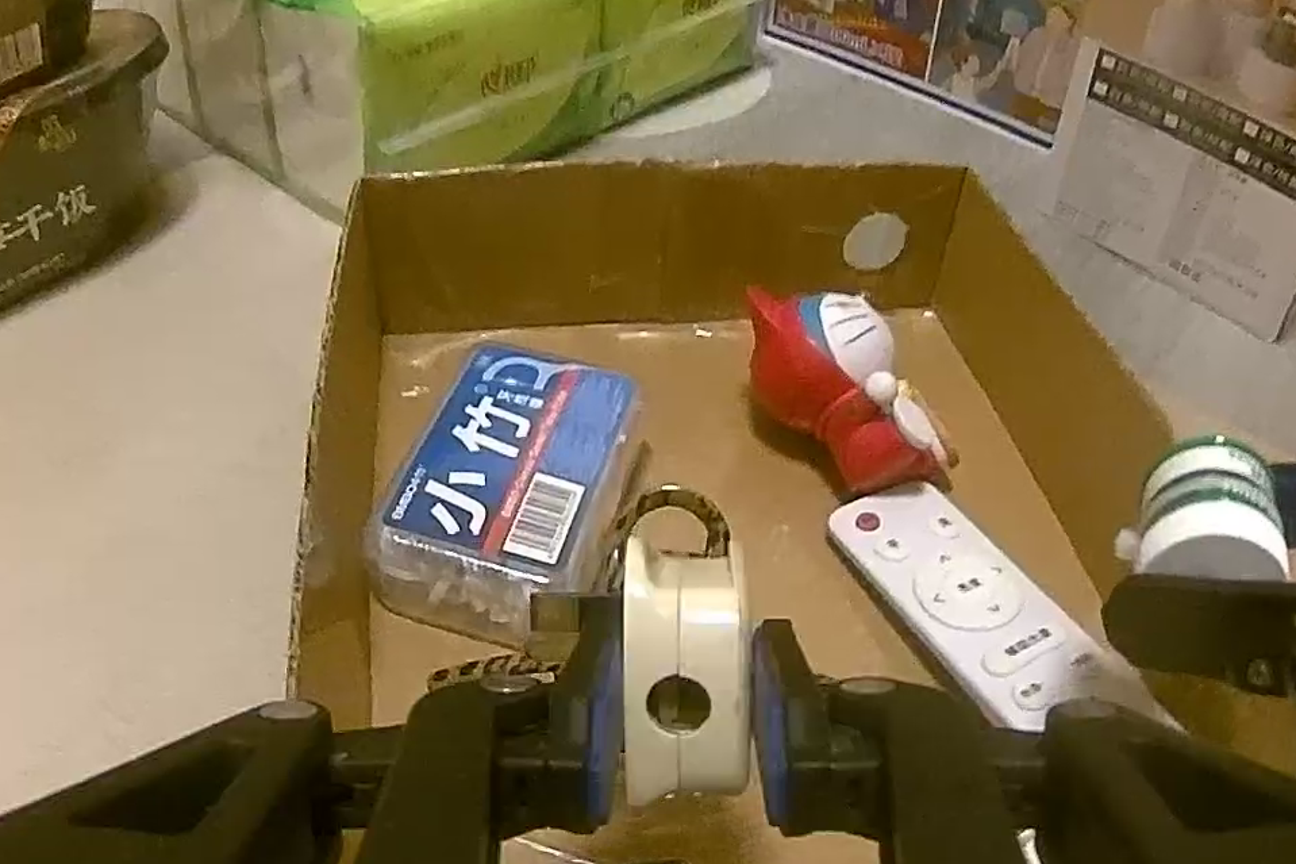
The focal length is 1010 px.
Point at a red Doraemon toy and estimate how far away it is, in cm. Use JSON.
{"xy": [822, 352], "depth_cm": 28.6}
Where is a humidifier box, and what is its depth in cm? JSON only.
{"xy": [1249, 22], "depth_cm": 33.3}
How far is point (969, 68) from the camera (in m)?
0.511
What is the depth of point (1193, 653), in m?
0.155
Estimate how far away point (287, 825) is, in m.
0.077
